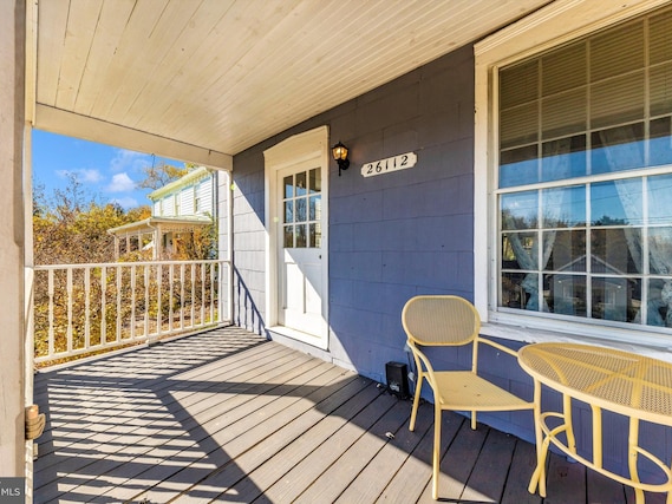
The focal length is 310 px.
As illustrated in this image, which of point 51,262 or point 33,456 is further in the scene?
point 51,262

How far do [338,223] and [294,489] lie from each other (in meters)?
2.07

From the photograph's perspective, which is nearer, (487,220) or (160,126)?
(487,220)

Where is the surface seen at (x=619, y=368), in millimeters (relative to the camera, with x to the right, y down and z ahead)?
(1161, 482, 1331)

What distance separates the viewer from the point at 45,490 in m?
1.40

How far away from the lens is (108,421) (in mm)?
1966

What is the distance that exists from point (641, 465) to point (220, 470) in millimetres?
2094

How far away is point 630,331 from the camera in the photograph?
1639 mm

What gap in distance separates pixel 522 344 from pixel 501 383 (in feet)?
1.00

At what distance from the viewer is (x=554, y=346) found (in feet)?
5.04

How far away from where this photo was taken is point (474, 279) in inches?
82.7

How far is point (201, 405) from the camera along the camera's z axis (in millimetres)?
2197

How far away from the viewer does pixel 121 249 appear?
398 inches

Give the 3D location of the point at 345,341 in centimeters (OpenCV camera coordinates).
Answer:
(8, 84, 290)

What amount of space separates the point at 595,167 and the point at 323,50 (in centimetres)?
180

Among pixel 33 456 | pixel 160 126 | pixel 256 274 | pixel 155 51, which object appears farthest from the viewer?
pixel 256 274

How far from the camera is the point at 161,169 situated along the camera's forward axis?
498 inches

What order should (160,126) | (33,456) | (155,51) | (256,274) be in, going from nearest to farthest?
(33,456), (155,51), (160,126), (256,274)

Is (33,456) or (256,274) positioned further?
(256,274)

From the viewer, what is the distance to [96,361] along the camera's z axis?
2.93m

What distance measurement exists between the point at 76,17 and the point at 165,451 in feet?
8.39

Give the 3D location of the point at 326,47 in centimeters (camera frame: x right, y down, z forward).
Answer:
(-7, -139, 210)

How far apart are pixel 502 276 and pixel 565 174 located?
69cm
